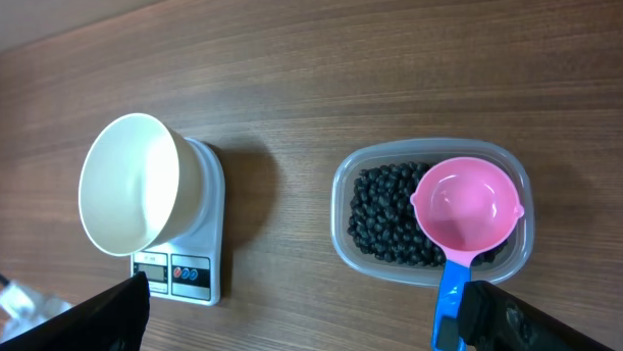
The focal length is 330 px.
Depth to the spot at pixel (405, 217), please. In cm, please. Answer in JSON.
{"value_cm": 30.1}
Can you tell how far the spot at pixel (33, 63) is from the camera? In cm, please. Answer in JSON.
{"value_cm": 69.7}
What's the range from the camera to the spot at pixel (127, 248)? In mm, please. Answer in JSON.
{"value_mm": 381}
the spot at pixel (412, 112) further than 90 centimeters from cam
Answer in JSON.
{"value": false}
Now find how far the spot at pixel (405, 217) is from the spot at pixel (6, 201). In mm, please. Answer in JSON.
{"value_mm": 791}
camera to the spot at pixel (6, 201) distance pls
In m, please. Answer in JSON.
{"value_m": 0.661}
